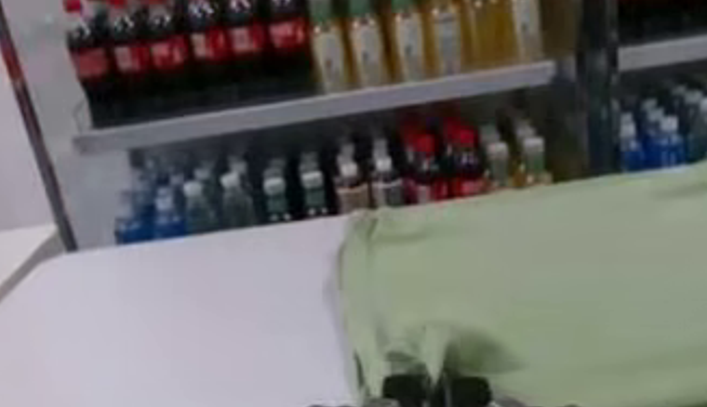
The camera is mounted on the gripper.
Operator: Taking depth into account, what's the distance between pixel 437,109 and pixel 277,11 (m)?
Robot: Just about 0.41 m.
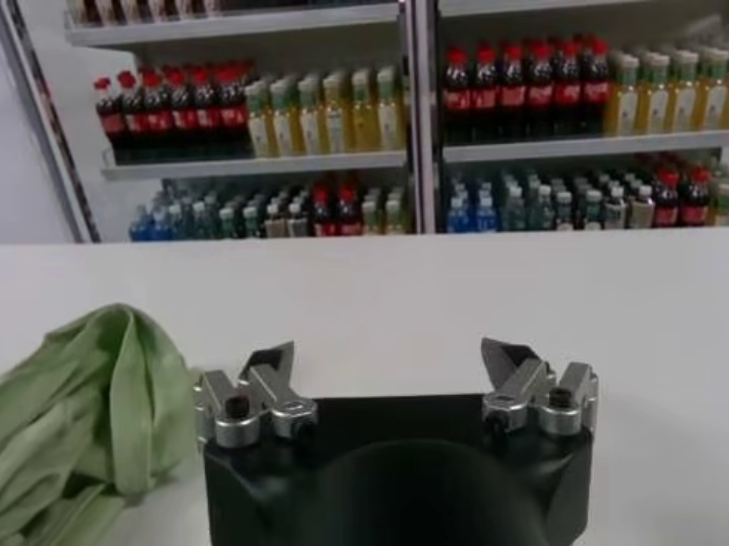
Operator: Taking depth into account, what's the distance between pixel 143,261 and pixel 226,88 (m)?
Robot: Just about 0.92 m.
